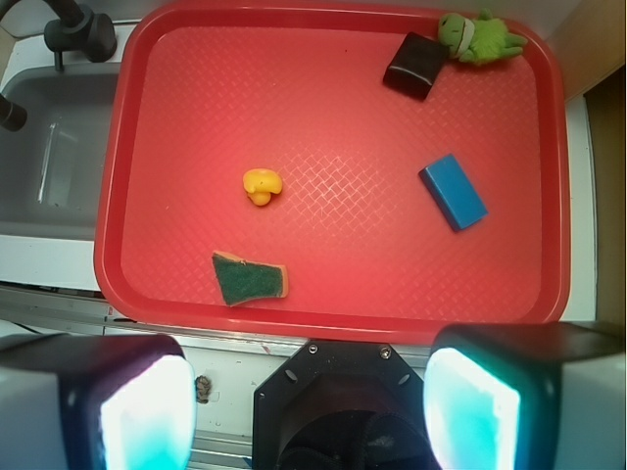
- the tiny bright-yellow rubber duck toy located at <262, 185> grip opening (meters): 0.03
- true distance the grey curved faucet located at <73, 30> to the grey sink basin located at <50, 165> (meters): 0.12
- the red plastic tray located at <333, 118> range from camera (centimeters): 29
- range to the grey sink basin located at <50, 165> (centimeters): 29
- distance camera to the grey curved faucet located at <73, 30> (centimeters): 26
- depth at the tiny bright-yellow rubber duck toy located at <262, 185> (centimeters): 26
